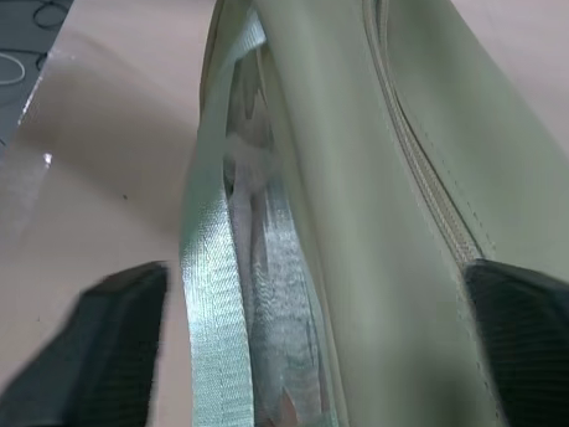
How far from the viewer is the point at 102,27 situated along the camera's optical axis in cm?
36.3

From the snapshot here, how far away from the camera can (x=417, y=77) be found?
158mm

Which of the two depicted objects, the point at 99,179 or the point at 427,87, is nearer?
the point at 427,87

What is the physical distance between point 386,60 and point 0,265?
8.05 inches

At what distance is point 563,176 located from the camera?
0.437 ft

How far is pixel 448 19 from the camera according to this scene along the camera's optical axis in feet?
0.578

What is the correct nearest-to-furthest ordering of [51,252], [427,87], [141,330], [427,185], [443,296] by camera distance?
[141,330]
[443,296]
[427,185]
[427,87]
[51,252]

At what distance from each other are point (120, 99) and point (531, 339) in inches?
11.84

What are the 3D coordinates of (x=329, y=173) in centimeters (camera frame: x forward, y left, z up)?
(11.0, -1.0, 0.9)

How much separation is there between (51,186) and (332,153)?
0.211m

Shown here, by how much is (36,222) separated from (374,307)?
213 mm

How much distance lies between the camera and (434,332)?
0.097 m

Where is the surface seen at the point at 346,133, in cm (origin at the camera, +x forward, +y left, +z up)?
(11.6, -1.5, 1.9)

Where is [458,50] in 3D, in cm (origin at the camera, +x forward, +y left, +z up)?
(16.5, -5.8, 5.4)

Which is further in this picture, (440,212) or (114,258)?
(114,258)

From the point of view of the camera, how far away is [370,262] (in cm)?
10.5

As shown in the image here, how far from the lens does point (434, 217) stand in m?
0.117

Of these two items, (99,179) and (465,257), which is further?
(99,179)

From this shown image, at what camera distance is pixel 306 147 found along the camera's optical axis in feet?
0.374

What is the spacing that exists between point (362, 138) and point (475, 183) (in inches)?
1.55

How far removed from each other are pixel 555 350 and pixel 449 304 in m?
0.030

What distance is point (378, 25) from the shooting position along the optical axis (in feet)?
0.498

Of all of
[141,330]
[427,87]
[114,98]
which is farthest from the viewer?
[114,98]
